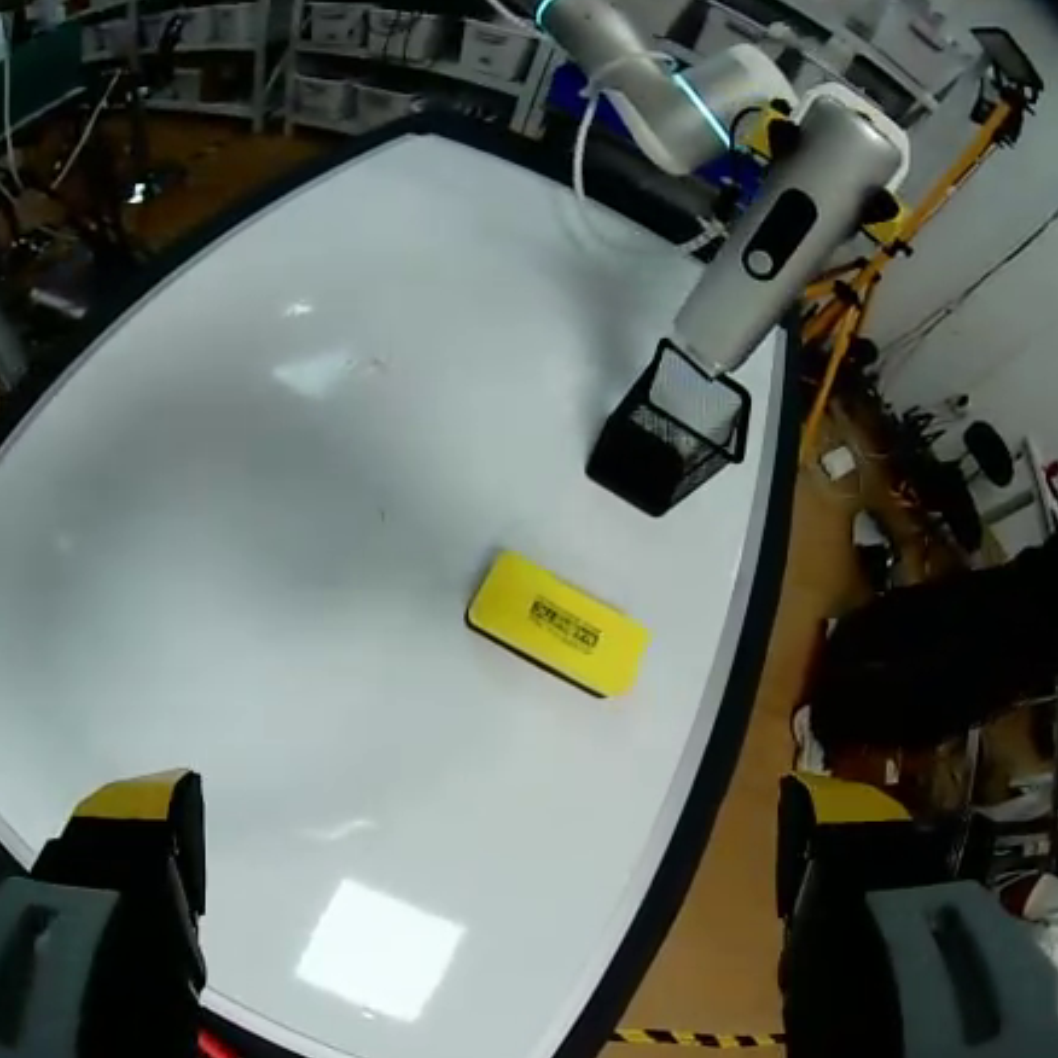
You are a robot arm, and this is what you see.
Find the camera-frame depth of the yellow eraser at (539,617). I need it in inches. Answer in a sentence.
The distance from the camera to the yellow eraser at (539,617) is 11.8 inches.
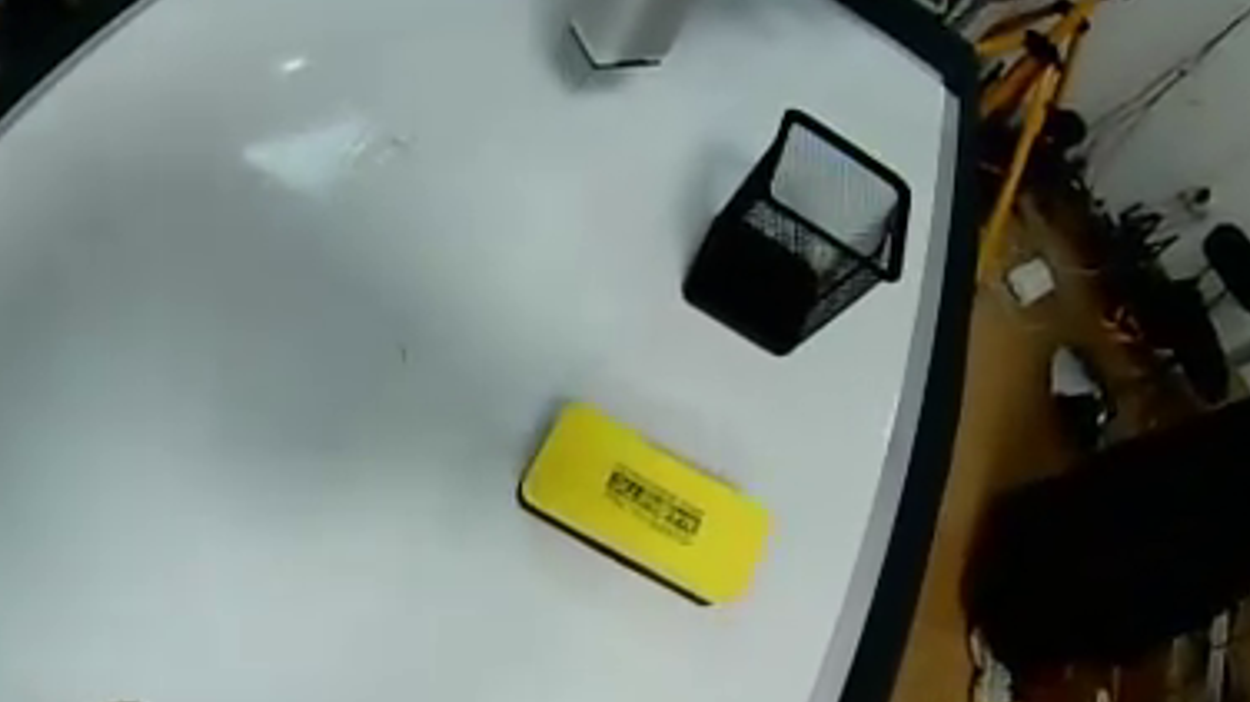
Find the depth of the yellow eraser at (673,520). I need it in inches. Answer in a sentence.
The distance from the camera to the yellow eraser at (673,520) is 11.9 inches.
